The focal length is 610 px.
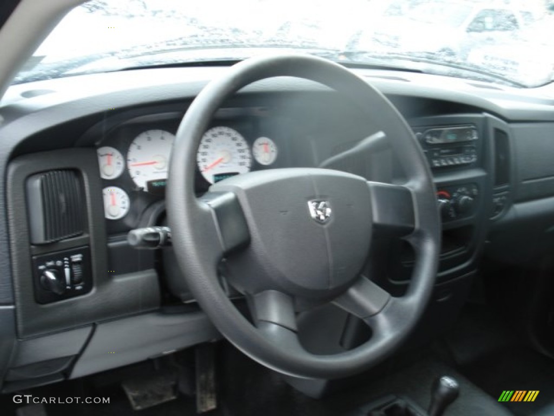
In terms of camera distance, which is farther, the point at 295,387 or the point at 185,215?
the point at 295,387

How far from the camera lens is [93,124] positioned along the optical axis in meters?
1.29

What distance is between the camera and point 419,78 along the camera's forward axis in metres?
2.08

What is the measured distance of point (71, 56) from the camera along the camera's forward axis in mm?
1527

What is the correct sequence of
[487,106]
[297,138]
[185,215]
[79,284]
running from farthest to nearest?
[487,106] → [297,138] → [79,284] → [185,215]

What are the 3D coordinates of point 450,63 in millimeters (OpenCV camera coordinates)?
(679, -567, 2375)

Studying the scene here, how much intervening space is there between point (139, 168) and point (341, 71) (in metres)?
0.53

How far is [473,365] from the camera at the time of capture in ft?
7.57

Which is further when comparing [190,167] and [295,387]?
[295,387]

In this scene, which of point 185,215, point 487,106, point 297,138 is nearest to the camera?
point 185,215

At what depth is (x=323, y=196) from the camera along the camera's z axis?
122 centimetres

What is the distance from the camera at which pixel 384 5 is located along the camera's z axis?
7.36 feet

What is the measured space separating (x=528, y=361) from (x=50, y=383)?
1791mm

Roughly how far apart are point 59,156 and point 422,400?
56.3 inches

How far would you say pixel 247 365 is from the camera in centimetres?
203

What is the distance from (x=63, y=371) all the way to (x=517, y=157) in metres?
1.57

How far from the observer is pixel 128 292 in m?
1.46

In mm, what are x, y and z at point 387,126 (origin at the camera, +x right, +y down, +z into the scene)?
(245, -181, 1349)

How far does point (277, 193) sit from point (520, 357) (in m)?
1.68

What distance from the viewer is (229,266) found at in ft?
3.91

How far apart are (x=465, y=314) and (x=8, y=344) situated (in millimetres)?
1775

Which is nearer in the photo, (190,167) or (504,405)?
(190,167)

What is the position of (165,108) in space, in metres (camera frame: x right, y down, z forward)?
(-0.25, -0.22, 1.37)
